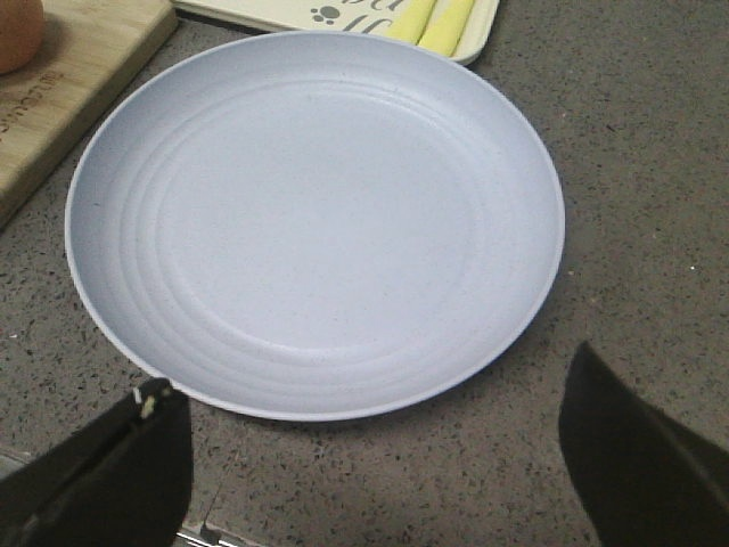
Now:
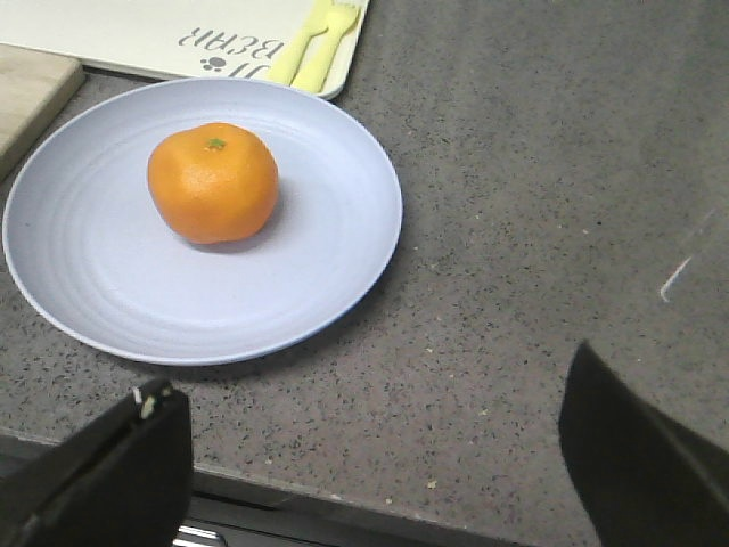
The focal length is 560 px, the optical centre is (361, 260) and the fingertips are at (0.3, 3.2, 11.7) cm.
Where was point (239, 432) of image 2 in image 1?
[333, 509]
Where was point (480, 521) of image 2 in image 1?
out of view
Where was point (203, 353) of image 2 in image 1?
[294, 399]
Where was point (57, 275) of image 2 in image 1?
[125, 270]
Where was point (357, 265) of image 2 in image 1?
[494, 293]
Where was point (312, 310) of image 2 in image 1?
[433, 349]
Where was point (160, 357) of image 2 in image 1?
[242, 404]
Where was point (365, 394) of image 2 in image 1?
[498, 476]
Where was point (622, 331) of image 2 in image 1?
out of view
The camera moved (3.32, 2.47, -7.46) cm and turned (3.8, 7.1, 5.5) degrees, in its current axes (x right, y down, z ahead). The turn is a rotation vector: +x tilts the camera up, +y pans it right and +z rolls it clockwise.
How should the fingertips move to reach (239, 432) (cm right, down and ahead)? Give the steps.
Match in image 1: (333, 509)
Lens distortion: small
Without the rotation = (333, 509) rotated by (-3.8, -7.1, -5.5) degrees = (288, 563)
Disparity in y = 563 - 432 = 131 px
Pixels from centre = 563 - 260 = 303 px
Depth = (focal length * move down - pixels from centre * move ahead) / disparity = (560 * 2.47 - 303 * (-7.46)) / 131 = (1383.2 - (-2260.38)) / 131 = 3643.58 / 131 = 27.8 cm
Right of the camera = (x - centre x) * depth / focal length = (239 - 361) * 27.8 / 560 = -6.1 cm
Down from the camera = (y - centre y) * depth / focal length = (432 - 260) * 27.8 / 560 = 8.5 cm
Offset = (right, down, depth) - fingertips = (-6.1, 8.5, 27.8) - (0.3, 3.2, 11.7) = (-6.4, 5.3, 16.1) cm
Between the fingers? no
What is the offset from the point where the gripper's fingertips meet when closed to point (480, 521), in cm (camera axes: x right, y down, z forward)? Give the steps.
Match in image 1: out of view, so can't triangulate
Estimated depth ≈ 26.4 cm
Right of the camera = (x - centre x) * depth / focal length = (480 - 361) * 26.4 / 560 = 5.6 cm
Down from the camera = (y - centre y) * depth / focal length = (521 - 260) * 26.4 / 560 = 12.3 cm
Offset = (right, down, depth) - fingertips = (5.6, 12.3, 26.4) - (0.3, 3.2, 11.7) = (5.3, 9.1, 14.7) cm
Between the fingers? no
